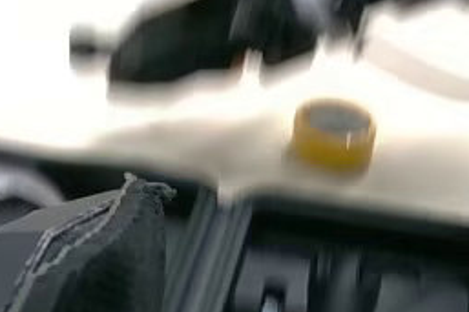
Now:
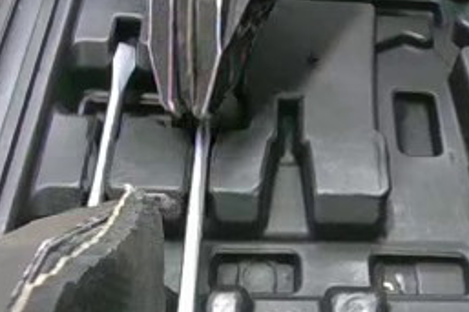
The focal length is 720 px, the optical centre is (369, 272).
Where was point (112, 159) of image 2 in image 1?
out of view
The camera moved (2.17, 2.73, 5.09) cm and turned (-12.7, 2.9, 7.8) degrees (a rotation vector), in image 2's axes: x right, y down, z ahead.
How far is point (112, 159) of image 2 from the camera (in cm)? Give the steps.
Same point in image 1: out of view, so can't triangulate
Depth ≈ 18.7 cm
